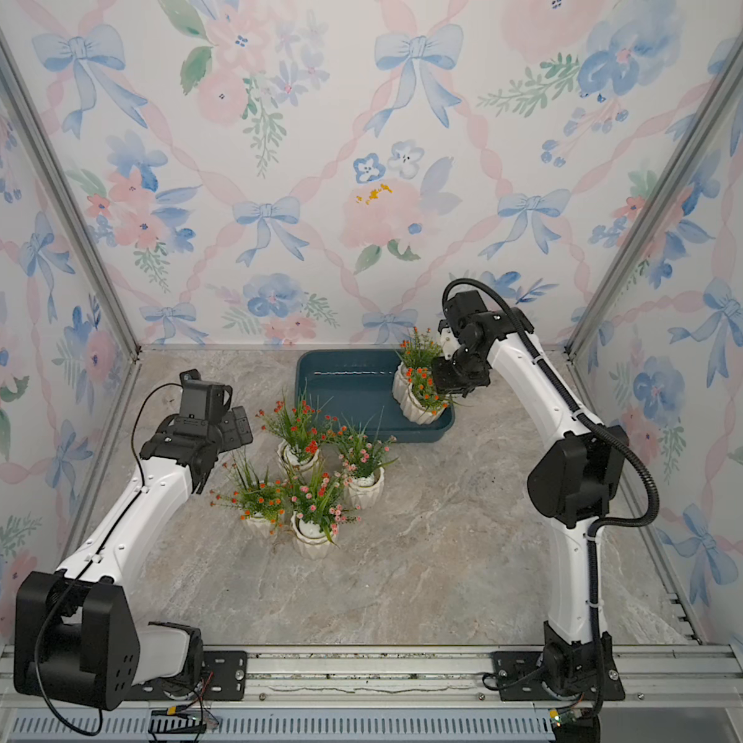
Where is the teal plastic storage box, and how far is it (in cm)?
(353, 387), 115.3 cm
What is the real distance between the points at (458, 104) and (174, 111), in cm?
51.1
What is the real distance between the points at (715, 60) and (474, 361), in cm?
64.0
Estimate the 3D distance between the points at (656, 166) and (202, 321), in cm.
104.5
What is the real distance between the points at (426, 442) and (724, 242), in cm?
64.5
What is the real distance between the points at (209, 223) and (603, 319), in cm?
96.9
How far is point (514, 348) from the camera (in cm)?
65.8
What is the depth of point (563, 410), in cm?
59.3
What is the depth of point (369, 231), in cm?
101.4
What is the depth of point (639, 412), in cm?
102.0
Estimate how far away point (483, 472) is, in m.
1.00
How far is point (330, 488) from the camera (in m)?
0.79
